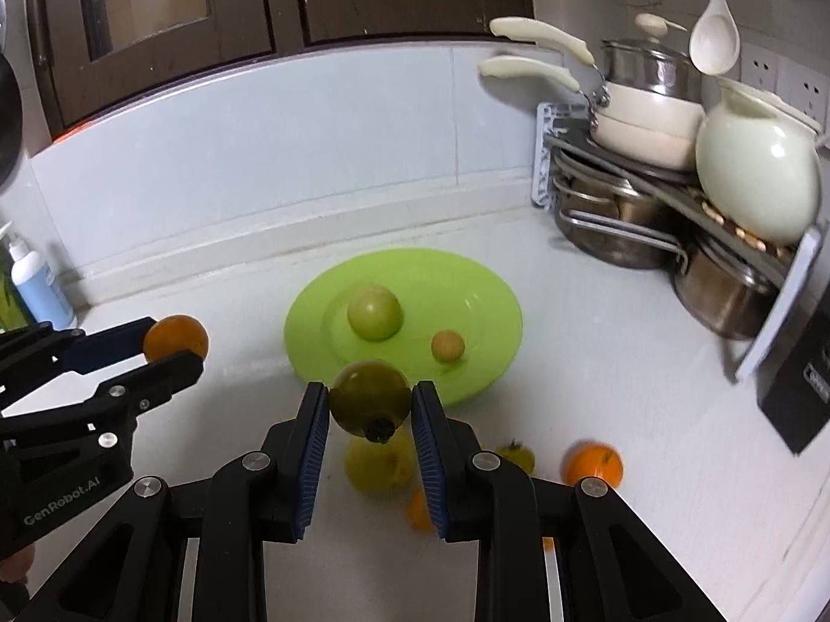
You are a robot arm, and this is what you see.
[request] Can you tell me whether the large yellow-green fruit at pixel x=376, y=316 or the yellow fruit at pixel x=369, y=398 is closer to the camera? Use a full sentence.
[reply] Checking the large yellow-green fruit at pixel x=376, y=316 against the yellow fruit at pixel x=369, y=398, the one with less depth is the yellow fruit.
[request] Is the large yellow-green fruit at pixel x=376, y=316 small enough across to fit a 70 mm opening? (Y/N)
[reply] Y.
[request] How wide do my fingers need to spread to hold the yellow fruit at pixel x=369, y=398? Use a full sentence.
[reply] The width of the yellow fruit at pixel x=369, y=398 is 26 mm.
